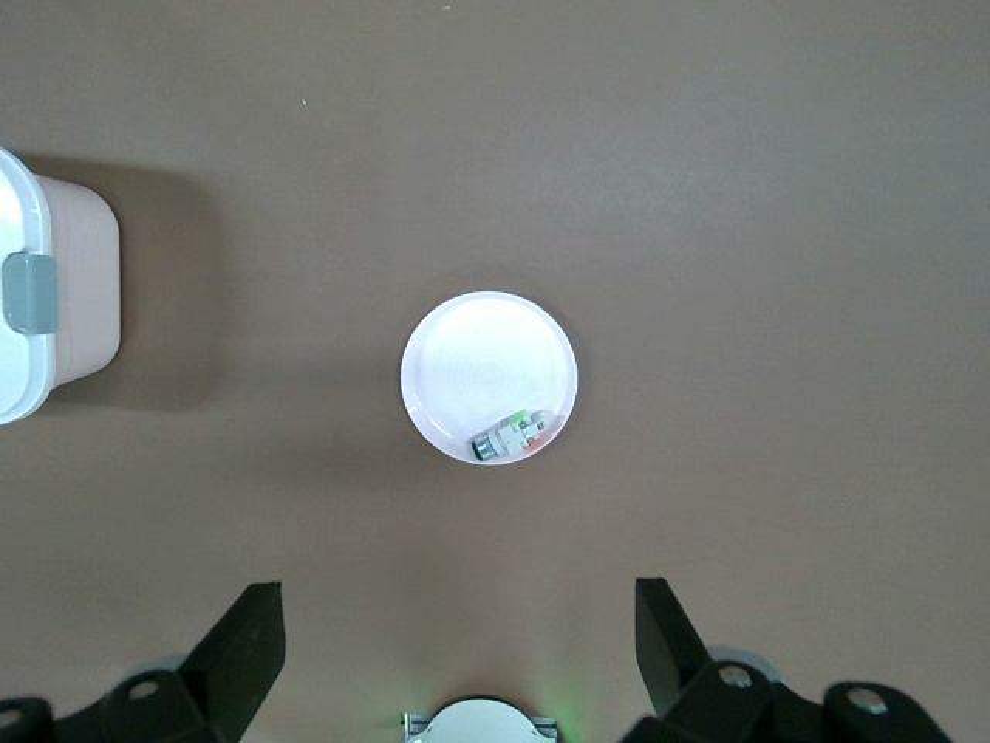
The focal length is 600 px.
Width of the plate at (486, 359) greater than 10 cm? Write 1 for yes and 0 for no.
1

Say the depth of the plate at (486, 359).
about 636 mm

